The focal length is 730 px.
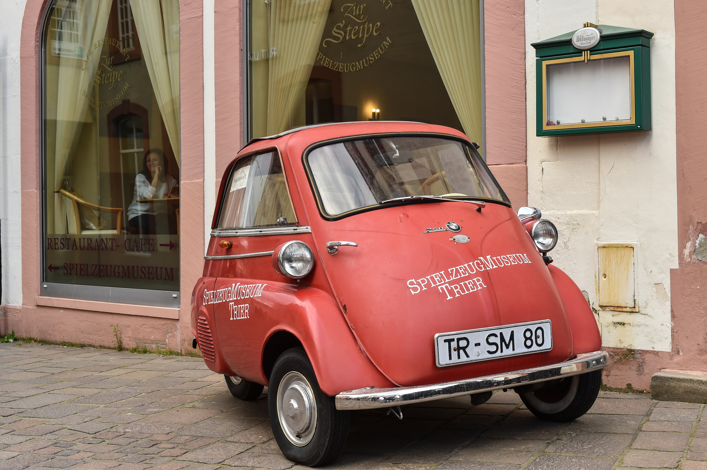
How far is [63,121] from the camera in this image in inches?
380

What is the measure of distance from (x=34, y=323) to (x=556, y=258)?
682cm

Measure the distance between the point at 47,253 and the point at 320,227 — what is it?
6766 mm

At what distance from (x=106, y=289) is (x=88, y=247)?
0.83m

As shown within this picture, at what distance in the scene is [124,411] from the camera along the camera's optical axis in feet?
16.9

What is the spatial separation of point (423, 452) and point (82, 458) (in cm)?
190

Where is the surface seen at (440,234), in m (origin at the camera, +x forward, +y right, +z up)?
(3.87, 0.46, 0.00)

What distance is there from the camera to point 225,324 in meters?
4.52

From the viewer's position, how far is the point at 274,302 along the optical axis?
3996mm

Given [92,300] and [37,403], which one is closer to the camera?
[37,403]

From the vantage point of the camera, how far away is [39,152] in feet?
31.3

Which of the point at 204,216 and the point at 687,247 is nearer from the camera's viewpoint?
the point at 687,247

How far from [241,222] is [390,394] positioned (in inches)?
72.4

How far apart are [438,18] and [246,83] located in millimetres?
2216

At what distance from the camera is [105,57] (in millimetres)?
9250

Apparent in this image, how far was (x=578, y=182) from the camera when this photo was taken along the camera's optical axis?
18.1 feet

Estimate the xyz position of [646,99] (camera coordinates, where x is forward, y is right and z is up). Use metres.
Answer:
(5.13, 2.07, 0.95)

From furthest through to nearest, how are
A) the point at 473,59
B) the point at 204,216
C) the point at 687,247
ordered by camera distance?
1. the point at 204,216
2. the point at 473,59
3. the point at 687,247

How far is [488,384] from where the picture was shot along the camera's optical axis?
349 cm

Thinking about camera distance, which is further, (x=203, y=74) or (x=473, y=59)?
(x=203, y=74)

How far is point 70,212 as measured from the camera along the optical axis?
9.53 m

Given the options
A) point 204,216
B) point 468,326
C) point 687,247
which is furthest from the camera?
point 204,216

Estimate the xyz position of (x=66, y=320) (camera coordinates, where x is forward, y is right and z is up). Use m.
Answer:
(8.92, -3.52, -1.06)
